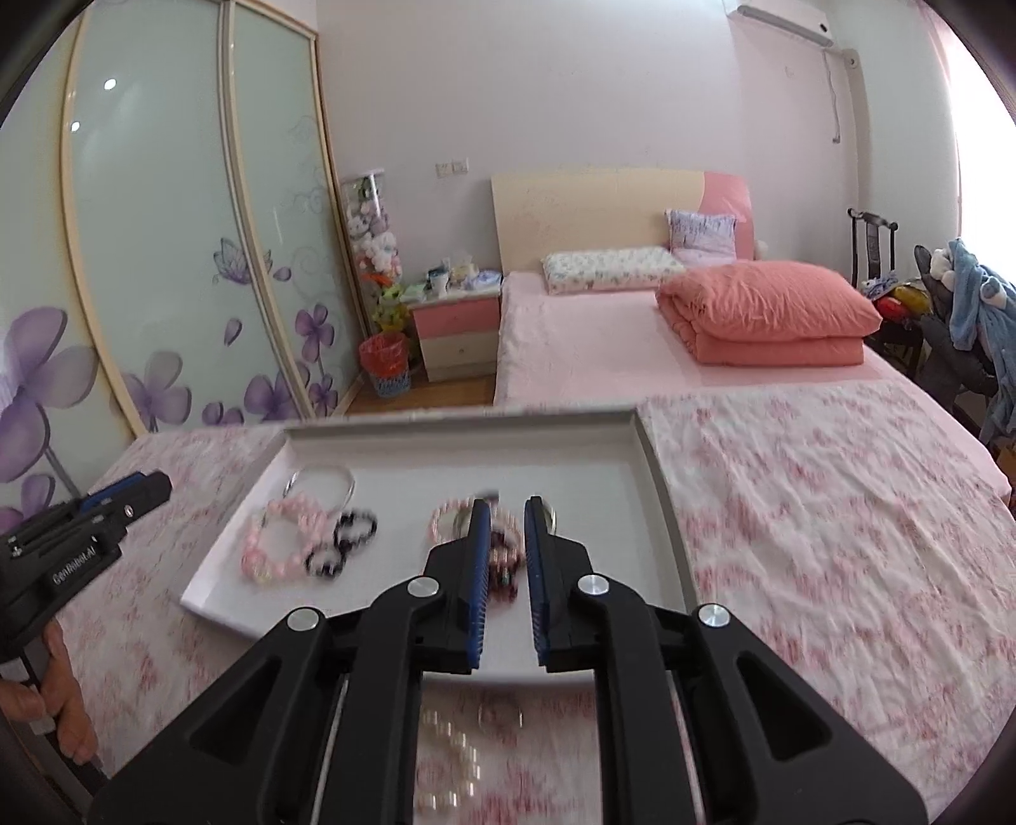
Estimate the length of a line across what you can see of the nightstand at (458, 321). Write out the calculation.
Actual size ≈ 46.4 cm
Edge pixels: (454, 289), (466, 377)
Apparent size = √((466 - 454)² + (377 - 289)²) = 89 px
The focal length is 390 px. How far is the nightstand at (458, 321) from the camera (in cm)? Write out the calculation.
Distance = focal length × actual size / apparent size = 390 × 46.4 / 89 = 203.3 cm
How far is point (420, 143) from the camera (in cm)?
172.2
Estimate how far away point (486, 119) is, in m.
1.65
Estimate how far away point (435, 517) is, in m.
0.26
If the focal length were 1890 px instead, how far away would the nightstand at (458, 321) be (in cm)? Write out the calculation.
Distance = focal length × actual size / apparent size = 1890 × 46.4 / 89 = 985.3 cm
